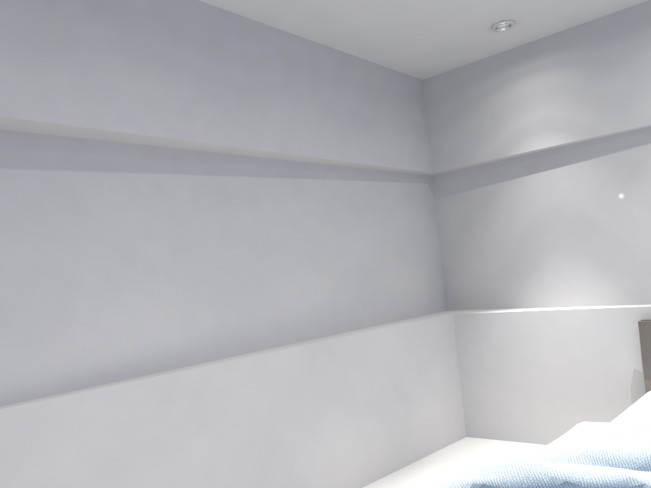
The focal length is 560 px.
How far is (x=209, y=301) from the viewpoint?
2922 millimetres

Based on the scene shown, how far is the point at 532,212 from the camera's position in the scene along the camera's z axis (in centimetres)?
402

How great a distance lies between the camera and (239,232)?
10.2ft

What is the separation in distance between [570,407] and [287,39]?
295 centimetres

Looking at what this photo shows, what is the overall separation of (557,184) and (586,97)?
60 centimetres

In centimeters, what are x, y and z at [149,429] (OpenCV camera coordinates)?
(-78, 82, 251)

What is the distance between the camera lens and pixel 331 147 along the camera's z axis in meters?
3.56

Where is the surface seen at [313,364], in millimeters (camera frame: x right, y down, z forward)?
(-67, 684, 3202)

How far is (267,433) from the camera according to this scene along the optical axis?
2.94 meters

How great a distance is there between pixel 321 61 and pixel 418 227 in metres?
1.49

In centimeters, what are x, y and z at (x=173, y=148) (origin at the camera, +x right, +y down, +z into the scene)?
(-77, -49, 286)

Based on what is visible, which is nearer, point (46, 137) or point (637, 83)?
point (46, 137)

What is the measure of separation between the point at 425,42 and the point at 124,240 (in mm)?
2360

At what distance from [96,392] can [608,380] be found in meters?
3.00

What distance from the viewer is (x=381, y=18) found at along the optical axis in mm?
3321

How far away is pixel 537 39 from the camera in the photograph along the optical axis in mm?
3881

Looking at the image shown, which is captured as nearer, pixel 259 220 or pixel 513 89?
pixel 259 220

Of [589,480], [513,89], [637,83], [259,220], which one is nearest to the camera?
[589,480]

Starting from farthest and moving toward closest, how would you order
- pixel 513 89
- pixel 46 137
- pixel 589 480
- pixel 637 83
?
pixel 513 89
pixel 637 83
pixel 46 137
pixel 589 480

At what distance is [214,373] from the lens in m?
2.76

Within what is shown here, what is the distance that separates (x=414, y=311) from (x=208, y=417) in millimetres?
1976

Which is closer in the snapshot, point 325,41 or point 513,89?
point 325,41

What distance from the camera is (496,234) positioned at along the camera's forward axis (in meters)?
4.22
